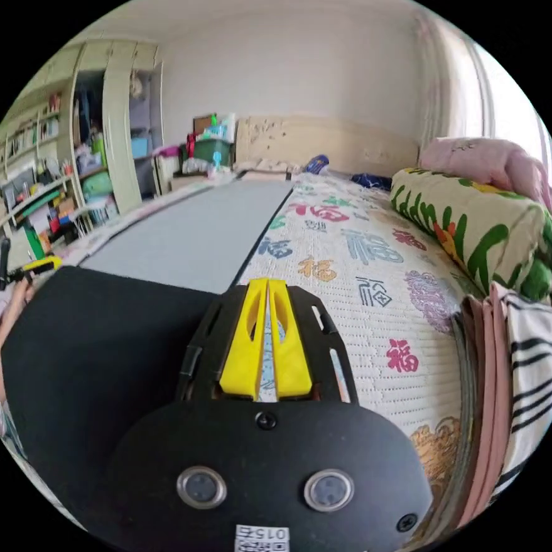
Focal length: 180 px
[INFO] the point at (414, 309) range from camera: 329mm
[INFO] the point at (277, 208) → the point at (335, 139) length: 2333mm
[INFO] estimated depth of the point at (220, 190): 1164mm
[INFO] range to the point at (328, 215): 758mm
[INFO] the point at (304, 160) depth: 2365mm
